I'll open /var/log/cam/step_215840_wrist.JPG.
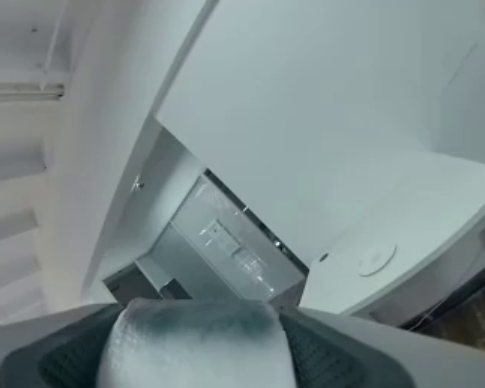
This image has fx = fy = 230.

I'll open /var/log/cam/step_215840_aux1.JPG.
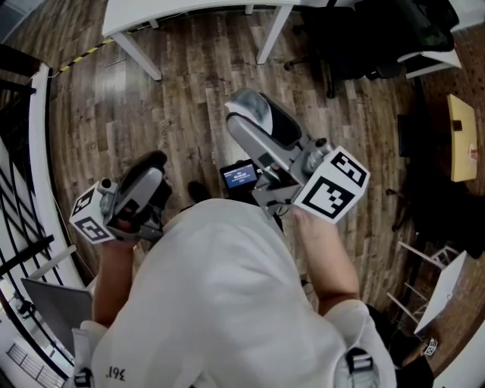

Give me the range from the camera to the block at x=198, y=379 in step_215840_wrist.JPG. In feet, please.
0.2 feet.
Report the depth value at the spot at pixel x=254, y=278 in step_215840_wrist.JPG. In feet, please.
14.0 feet.
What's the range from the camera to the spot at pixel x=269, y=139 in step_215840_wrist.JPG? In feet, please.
4.2 feet.
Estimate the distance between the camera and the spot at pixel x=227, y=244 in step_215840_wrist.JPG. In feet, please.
14.1 feet.
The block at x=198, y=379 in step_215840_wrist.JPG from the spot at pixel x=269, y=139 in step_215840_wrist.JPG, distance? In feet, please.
4.2 feet.
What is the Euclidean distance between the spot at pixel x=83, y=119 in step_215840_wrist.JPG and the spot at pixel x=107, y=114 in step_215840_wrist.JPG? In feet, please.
1.4 feet.
